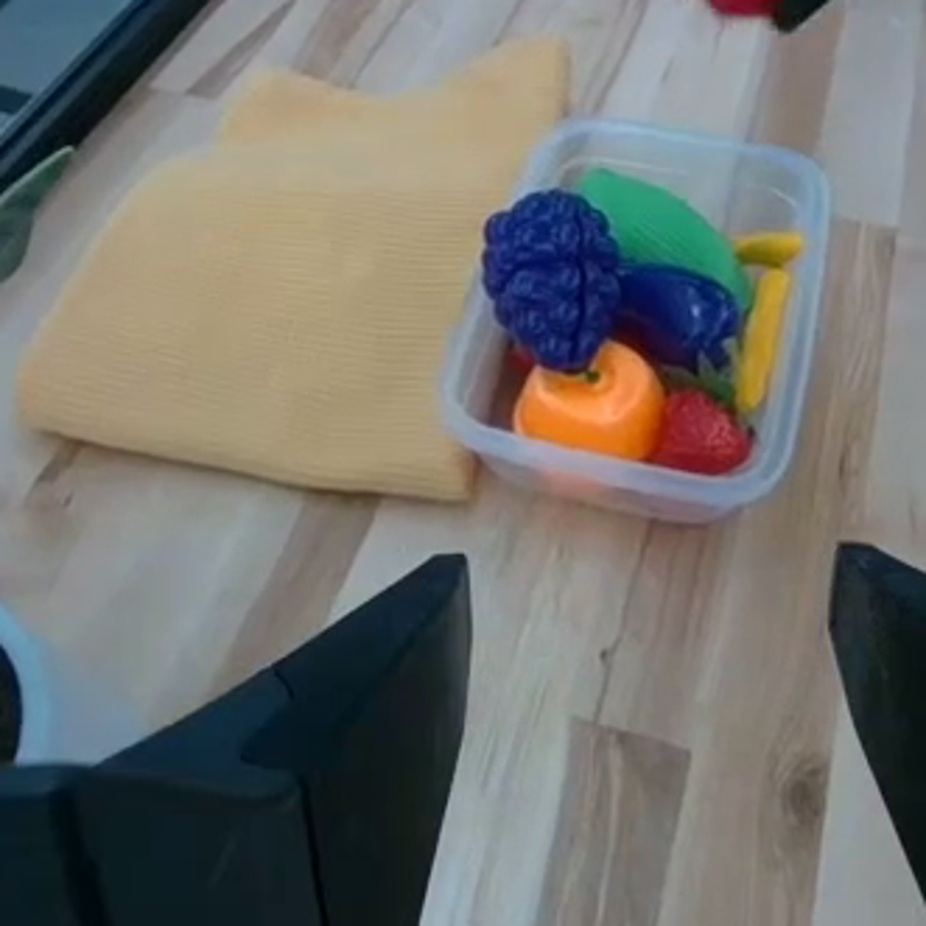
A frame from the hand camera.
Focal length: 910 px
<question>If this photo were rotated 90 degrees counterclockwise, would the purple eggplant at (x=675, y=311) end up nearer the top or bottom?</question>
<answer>top</answer>
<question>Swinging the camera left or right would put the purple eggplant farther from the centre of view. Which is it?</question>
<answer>left</answer>
